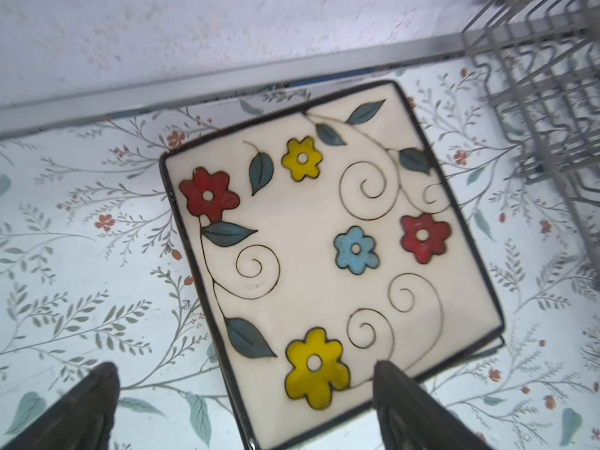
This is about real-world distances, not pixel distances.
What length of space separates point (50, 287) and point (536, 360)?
1.425 ft

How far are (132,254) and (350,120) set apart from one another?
213 millimetres

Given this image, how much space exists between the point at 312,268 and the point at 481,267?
0.134m

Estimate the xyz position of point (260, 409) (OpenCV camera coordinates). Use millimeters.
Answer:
(-28, 118, 182)

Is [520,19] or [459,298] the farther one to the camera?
[520,19]

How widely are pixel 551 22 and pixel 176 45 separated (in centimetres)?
42.4

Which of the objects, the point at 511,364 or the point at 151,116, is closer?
the point at 151,116

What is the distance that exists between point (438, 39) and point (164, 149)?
0.324 m

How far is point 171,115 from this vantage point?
23.4 centimetres

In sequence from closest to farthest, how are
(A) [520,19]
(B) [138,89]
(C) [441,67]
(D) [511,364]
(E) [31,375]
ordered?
(E) [31,375], (B) [138,89], (D) [511,364], (C) [441,67], (A) [520,19]

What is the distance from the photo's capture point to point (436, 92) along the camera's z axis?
0.318 meters

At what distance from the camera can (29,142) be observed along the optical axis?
0.195 metres

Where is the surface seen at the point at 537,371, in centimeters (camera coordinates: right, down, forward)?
(21.2, 12.6, 29.4)

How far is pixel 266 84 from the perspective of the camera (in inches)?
10.92

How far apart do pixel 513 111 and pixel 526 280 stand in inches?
6.60

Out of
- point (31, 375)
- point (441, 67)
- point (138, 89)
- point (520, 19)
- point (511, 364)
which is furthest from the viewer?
point (520, 19)

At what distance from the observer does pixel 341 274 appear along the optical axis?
8.66 inches

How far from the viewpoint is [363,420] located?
9.55 inches

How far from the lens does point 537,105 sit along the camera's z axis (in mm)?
347

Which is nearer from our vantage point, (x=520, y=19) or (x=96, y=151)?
(x=96, y=151)

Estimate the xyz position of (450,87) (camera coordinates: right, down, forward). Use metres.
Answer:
(0.156, -0.138, 0.324)

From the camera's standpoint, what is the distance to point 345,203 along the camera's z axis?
0.230 m

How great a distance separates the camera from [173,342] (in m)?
0.207
